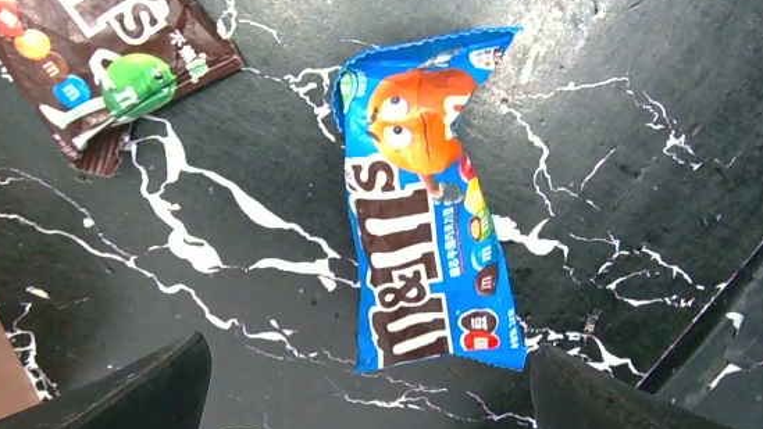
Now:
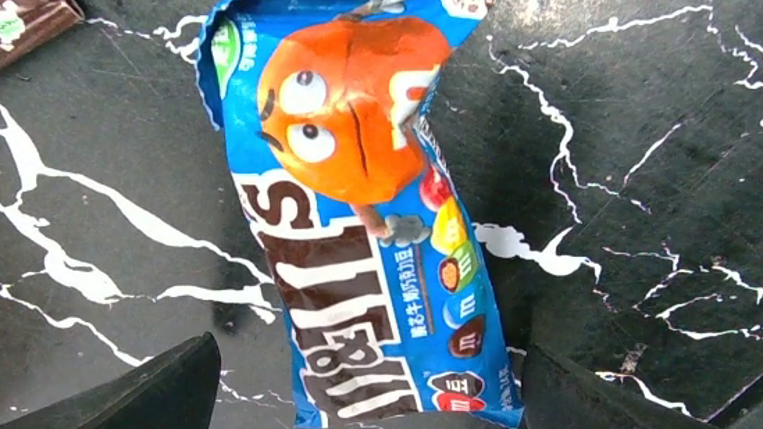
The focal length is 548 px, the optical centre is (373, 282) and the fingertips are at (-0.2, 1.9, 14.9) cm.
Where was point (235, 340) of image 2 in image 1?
[302, 305]
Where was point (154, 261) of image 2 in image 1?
[252, 239]
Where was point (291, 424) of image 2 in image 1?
[337, 378]
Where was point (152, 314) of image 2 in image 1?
[242, 282]
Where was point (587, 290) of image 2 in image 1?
[559, 266]
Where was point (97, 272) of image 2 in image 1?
[207, 247]
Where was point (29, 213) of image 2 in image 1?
[167, 199]
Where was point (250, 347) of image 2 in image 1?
[313, 310]
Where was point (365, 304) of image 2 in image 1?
[421, 249]
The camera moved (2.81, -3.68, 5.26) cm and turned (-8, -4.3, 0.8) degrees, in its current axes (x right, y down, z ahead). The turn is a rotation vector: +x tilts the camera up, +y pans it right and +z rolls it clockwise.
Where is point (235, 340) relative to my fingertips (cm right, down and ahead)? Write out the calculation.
In image 1: (302, 305)
Lens distortion: small
Without the rotation = (302, 305) rotated by (8, 4.3, -0.8) degrees = (343, 229)
Disparity in y = 229 - 340 = -111 px
Pixels from centre = 229 - 282 = -53 px
Depth = (focal length * move down - pixels from centre * move ahead) / disparity = (548 * (-3.68) - (-53) * 5.26) / (-111) = (-2016.64 - (-278.78)) / (-111) = -1737.86 / (-111) = 15.7 cm
Right of the camera = (x - centre x) * depth / focal length = (235 - 373) * 15.7 / 548 = -4.0 cm
Down from the camera = (y - centre y) * depth / focal length = (340 - 282) * 15.7 / 548 = 1.7 cm
Offset = (right, down, depth) - fingertips = (-4.0, 1.7, 15.7) - (-0.2, 1.9, 14.9) = (-3.8, -0.2, 0.8) cm
Between the fingers? maybe
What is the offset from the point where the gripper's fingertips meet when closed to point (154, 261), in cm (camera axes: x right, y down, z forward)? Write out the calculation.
In image 1: (252, 239)
Lens distortion: small
Without the rotation = (252, 239) rotated by (8, 4.3, -0.8) degrees = (291, 163)
Disparity in x = 291 - 154 = 137 px
Pixels from centre = 291 - 373 = -82 px
Depth = (focal length * move right - pixels from centre * move ahead) / disparity = (548 * 2.81 - (-82) * 5.26) / 137 = (1539.88 - (-431.32)) / 137 = 1971.2 / 137 = 14.4 cm
Right of the camera = (x - centre x) * depth / focal length = (154 - 373) * 14.4 / 548 = -5.8 cm
Down from the camera = (y - centre y) * depth / focal length = (261 - 282) * 14.4 / 548 = -0.6 cm
Offset = (right, down, depth) - fingertips = (-5.8, -0.6, 14.4) - (-0.2, 1.9, 14.9) = (-5.6, -2.5, -0.5) cm
Between the fingers? no
